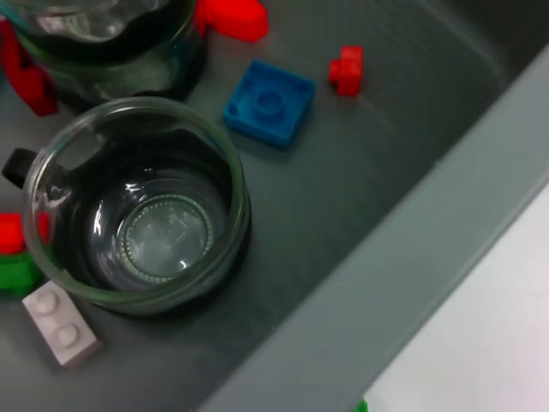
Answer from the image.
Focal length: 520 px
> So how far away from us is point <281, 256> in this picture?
219 mm
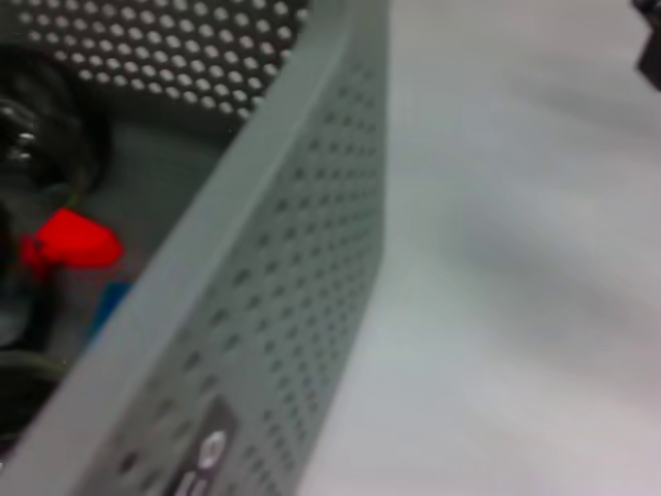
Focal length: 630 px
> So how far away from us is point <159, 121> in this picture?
329 mm
